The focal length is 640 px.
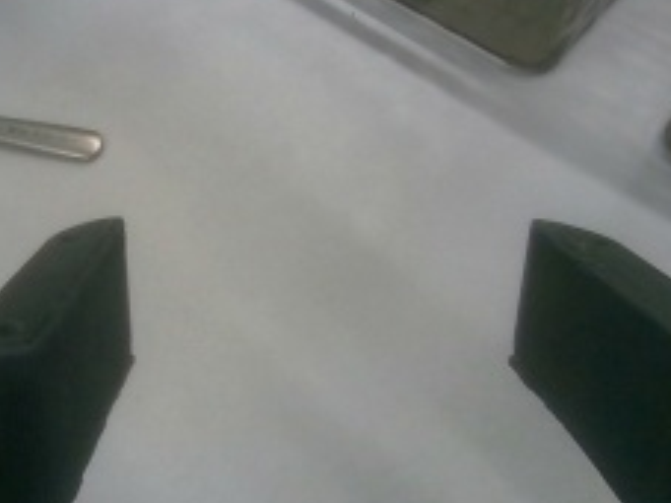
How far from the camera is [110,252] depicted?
87mm

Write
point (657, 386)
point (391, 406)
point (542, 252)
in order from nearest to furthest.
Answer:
point (657, 386) < point (542, 252) < point (391, 406)

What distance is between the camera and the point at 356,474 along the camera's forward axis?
0.596 ft

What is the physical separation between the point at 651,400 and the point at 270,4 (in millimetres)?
222

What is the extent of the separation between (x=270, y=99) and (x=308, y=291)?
7.7 centimetres

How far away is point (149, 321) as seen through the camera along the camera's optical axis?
0.201 m

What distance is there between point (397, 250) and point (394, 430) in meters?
0.056

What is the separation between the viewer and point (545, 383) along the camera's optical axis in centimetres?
9.8

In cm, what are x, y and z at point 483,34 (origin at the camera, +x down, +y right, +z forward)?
(-7.8, 5.2, 23.2)

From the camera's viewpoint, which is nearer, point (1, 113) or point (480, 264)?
point (480, 264)

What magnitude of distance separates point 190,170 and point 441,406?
115 mm

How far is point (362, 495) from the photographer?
0.589 ft

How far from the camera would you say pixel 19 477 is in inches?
2.59

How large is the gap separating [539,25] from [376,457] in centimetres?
14.6

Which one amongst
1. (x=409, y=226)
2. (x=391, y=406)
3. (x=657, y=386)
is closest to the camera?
(x=657, y=386)

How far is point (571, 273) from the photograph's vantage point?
9.0cm

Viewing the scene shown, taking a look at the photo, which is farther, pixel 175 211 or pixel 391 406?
pixel 175 211

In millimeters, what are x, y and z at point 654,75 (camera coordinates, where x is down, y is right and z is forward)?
(-62, 110, 233)

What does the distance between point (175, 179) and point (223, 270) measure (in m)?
0.041

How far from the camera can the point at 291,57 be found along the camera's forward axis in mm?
243

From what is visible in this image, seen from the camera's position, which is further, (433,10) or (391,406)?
(433,10)

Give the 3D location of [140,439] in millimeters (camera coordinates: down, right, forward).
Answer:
(55, -57, 186)

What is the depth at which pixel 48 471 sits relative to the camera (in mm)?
67
